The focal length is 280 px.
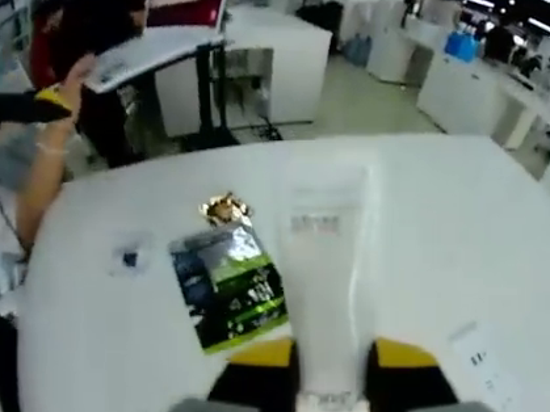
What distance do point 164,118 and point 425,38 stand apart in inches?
117.41

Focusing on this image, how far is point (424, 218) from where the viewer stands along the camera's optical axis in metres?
0.398

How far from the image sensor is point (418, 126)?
2.367 meters

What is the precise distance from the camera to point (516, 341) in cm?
22.8

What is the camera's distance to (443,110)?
2.336 metres

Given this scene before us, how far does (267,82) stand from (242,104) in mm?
413

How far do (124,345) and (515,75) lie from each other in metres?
5.554

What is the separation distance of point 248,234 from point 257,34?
1.667 m

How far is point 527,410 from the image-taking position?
0.154 m

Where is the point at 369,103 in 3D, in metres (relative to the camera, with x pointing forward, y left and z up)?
(2.652, -0.962, 1.113)

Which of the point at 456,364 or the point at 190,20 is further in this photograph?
the point at 190,20

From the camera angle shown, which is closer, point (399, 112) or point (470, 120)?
point (470, 120)

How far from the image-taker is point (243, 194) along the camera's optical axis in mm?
426

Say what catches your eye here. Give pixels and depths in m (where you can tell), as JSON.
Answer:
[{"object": "gold wrapper", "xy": [226, 210], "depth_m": 0.399}, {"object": "white tabletop", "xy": [525, 251], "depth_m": 0.342}, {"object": "translucent squeeze tube", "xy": [326, 264]}]

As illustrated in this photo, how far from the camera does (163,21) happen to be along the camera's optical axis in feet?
1.736

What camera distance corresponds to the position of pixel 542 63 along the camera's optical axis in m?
2.698

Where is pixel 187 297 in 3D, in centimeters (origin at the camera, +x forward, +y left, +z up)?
(30.0, 10.7, -10.4)

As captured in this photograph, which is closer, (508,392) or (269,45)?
(508,392)
